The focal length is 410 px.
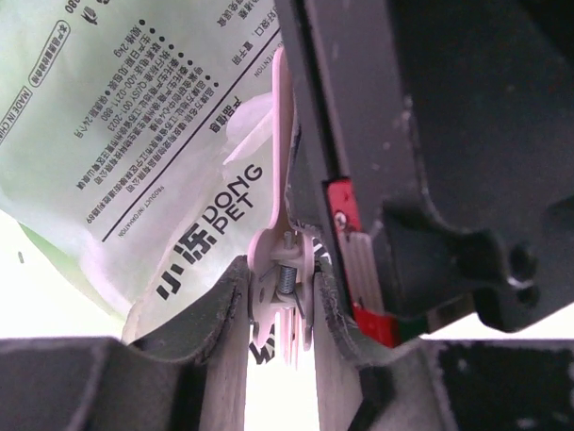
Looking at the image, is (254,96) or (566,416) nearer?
(566,416)

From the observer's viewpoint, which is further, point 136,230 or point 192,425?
point 136,230

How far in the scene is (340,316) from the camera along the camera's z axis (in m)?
0.09

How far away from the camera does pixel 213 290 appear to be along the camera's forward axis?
110mm

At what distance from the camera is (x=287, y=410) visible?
21.5cm

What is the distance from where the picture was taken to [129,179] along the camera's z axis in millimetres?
173

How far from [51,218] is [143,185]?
48mm

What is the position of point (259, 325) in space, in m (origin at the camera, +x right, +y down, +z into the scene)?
(-0.009, 0.036, 0.132)

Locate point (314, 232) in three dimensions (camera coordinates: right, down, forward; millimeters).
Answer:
(8, 5, 125)

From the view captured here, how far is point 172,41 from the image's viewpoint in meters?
0.15

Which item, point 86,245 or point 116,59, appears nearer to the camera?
point 116,59

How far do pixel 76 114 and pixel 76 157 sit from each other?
1.8 cm

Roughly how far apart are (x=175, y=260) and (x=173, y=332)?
98 mm

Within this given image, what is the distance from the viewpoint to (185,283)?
0.17 metres

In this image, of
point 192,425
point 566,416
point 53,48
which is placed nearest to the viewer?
point 566,416

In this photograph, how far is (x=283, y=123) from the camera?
0.12 m

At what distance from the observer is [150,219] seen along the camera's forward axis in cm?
17.7

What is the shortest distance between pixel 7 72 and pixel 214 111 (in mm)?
87

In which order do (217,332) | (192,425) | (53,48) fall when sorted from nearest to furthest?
(192,425)
(217,332)
(53,48)

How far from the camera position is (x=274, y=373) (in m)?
0.21

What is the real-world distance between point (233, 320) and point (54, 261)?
0.14 meters

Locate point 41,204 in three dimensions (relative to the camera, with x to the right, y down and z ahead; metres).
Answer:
(-0.110, -0.005, 0.179)
